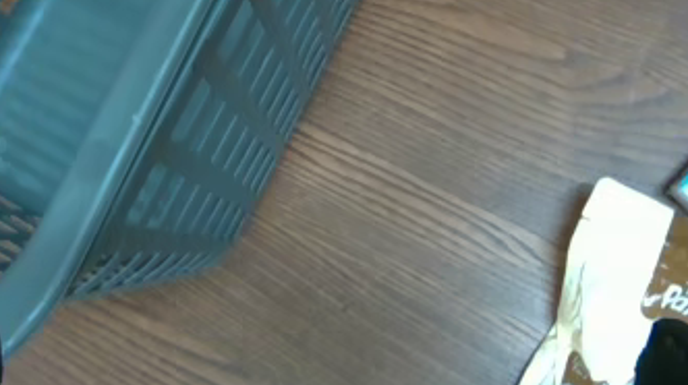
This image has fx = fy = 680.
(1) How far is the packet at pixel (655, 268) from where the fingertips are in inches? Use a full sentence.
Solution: From the end effector fingertips to the packet at pixel (655, 268) it is 12.8 in.
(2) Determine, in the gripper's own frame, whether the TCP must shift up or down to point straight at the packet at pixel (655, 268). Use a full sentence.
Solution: In the tool frame, pointing straight at the packet at pixel (655, 268) requires the gripper to move down.
